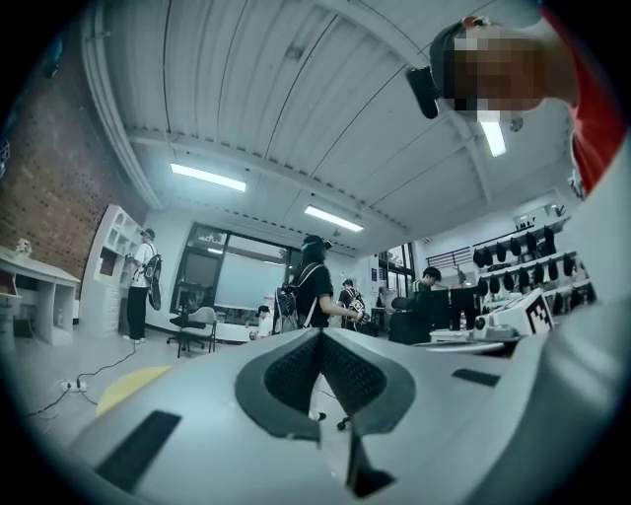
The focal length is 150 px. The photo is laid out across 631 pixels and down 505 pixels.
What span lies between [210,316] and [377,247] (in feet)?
14.964

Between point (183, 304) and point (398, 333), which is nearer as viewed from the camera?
point (398, 333)

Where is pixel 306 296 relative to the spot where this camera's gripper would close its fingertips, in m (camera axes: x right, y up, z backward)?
(-0.083, -0.271, -0.947)

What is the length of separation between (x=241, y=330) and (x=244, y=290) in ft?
3.176

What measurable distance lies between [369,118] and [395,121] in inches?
12.11

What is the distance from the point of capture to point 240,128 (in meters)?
1.435

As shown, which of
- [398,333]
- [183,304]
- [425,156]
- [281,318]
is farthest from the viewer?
[183,304]

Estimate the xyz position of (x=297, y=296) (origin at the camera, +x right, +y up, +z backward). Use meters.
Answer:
(-0.143, -0.330, -1.075)

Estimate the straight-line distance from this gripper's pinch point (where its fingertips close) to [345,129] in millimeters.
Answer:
2023

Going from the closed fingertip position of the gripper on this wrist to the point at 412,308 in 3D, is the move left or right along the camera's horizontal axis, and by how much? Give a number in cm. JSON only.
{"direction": "right", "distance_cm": 83.9}

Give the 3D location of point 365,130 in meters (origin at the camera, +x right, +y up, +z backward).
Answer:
(0.569, 1.420, -1.407)

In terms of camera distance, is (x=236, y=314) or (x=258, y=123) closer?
(x=258, y=123)

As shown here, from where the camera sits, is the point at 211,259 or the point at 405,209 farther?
the point at 211,259

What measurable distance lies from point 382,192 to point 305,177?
1.331 m

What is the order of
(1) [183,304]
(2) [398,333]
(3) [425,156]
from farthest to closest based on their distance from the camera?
(1) [183,304] > (3) [425,156] > (2) [398,333]

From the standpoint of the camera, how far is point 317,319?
3.275 feet

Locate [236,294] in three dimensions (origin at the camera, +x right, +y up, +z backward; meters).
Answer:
(-1.934, -1.022, -3.259)

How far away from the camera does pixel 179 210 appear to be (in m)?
2.824

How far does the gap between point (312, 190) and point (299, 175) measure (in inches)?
12.32

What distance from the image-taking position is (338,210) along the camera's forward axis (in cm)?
298.1

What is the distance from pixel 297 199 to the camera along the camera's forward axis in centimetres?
278.0

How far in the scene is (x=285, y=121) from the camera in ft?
4.551

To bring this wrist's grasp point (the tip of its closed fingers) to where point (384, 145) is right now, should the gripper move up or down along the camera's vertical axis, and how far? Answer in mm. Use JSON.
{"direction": "up", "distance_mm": 1400}

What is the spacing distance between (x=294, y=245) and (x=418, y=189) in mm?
3295

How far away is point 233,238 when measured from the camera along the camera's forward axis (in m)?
3.598

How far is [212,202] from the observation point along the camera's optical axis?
2930mm

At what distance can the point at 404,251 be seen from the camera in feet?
24.130
